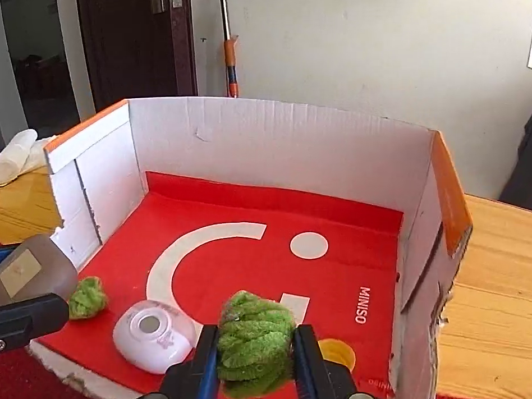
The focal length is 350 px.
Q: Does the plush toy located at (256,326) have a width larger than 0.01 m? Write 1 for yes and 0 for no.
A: 1
